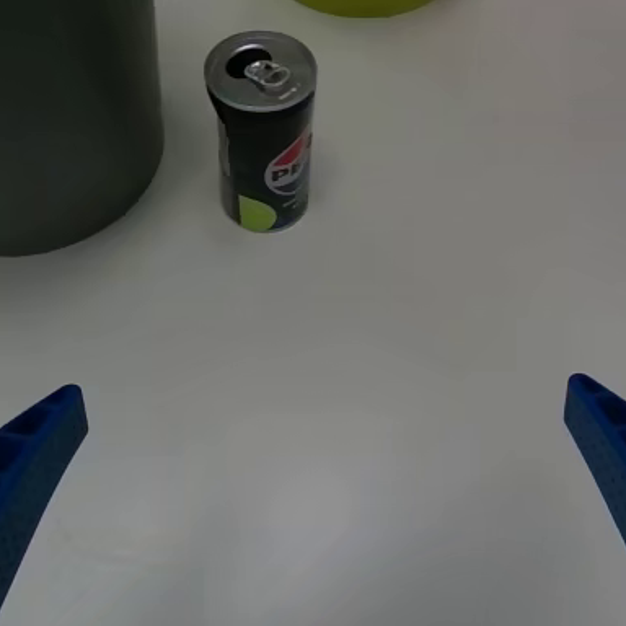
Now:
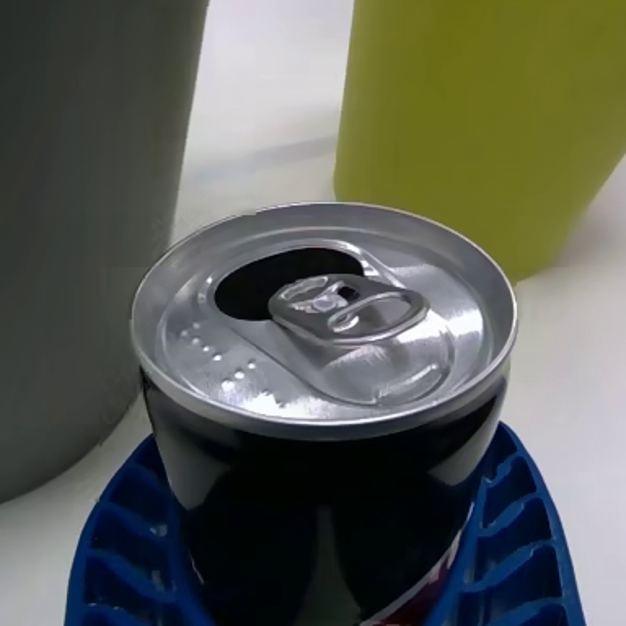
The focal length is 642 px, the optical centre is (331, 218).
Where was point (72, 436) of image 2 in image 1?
[134, 180]
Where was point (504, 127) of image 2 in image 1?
out of view
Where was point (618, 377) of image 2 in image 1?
[497, 64]
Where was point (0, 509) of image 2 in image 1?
[104, 235]
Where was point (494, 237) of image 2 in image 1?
out of view
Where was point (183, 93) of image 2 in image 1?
out of view
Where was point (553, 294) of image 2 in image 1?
[446, 13]
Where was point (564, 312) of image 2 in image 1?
[456, 25]
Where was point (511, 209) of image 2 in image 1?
out of view
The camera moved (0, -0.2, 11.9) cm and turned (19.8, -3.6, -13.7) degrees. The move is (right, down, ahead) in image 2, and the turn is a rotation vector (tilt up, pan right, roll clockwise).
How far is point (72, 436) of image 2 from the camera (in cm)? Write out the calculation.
In image 1: (134, 180)
Lens distortion: small
With the camera's turn undone = (134, 180) rotated by (-19.8, 3.6, 13.7) degrees = (160, 361)
Shift in x = 160 - 72 = 88 px
Pixels from centre = 160 - 331 = -171 px
Depth = (focal length · move right - pixels from centre · move ahead) / shift = (642 · 0 - (-171) · 11.9) / 88 = (0 - (-2034.9)) / 88 = 2034.9 / 88 = 23.1 cm
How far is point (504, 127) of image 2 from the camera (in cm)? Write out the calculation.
In image 1: out of view, so can't triangulate
Depth ≈ 30.3 cm
